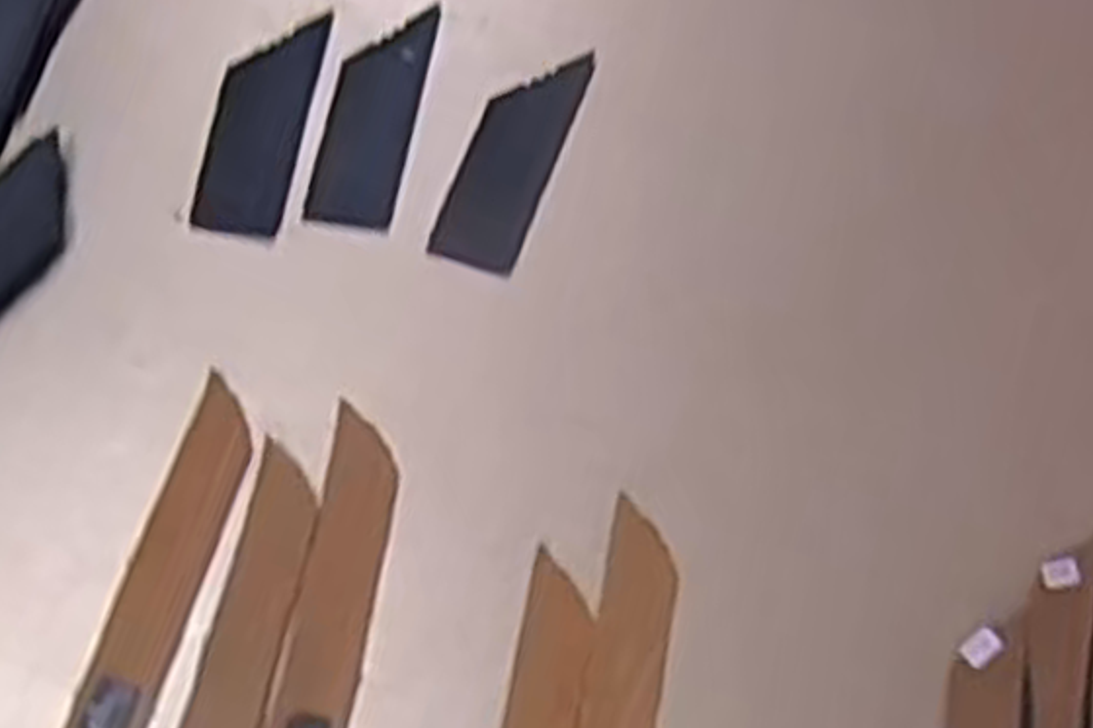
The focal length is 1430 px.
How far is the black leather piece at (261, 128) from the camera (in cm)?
36.9
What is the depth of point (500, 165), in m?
0.37
